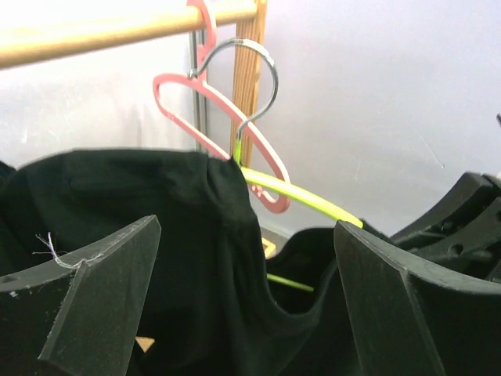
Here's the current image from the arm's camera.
In the camera view, is neither 'the gripper is right of the wooden rod at pixel 23,45' nor 'the wooden rod at pixel 23,45 is left of the gripper' false? yes
Should a hand pushing the wooden rod at pixel 23,45 toward the gripper rest on its left side, camera's view? yes
